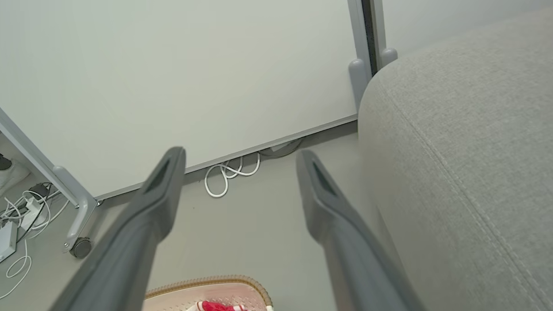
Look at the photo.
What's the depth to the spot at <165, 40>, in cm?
63.0cm.

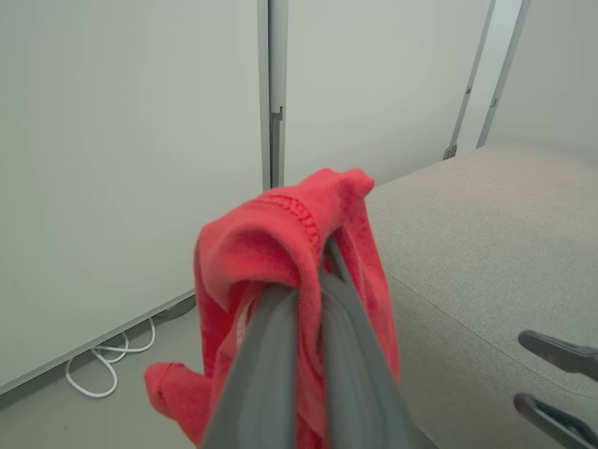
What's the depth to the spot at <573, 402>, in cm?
31.3cm.

